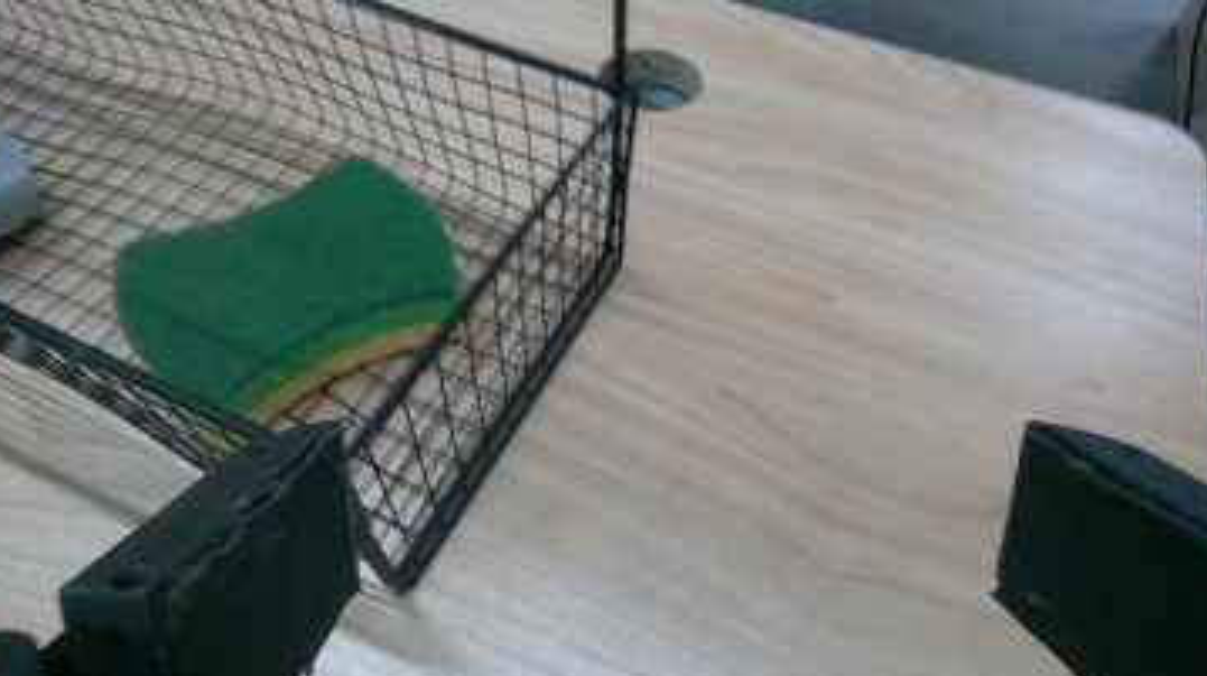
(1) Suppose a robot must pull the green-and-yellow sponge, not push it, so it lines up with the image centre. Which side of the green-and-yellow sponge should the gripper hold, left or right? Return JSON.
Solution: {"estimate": "right"}
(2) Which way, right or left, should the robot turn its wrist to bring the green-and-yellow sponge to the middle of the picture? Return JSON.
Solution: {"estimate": "left"}
